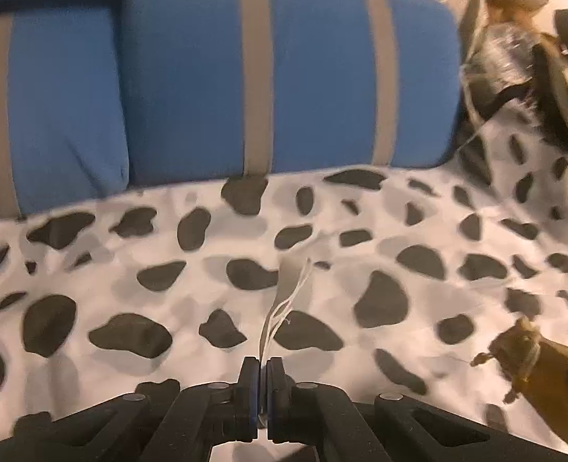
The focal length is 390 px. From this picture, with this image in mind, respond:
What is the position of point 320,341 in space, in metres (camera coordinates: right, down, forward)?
(0.038, 0.111, 0.378)

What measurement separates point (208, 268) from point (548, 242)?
0.541 m

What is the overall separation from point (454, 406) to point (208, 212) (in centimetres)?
39.4

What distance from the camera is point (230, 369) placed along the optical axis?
34.4 centimetres

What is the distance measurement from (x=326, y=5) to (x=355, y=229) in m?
0.356

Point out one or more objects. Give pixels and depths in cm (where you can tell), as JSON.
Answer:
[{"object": "thin white strip", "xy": [284, 304]}, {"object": "spotted blanket", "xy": [70, 317], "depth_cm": 34.7}]

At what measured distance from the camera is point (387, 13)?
0.562 m

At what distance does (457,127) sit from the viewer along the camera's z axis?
674mm

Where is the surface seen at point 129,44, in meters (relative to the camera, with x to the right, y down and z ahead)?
(-0.212, -0.273, 0.472)

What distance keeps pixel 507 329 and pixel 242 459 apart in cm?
33.5

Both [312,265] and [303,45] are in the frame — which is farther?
[303,45]

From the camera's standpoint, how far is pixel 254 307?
41.1 cm

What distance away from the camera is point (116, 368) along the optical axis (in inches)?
12.62

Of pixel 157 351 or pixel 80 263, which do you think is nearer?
pixel 157 351

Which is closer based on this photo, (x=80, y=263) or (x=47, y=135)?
(x=80, y=263)

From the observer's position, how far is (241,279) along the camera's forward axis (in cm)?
44.5

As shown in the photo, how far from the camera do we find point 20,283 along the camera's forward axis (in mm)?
398

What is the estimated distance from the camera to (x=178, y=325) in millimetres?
377
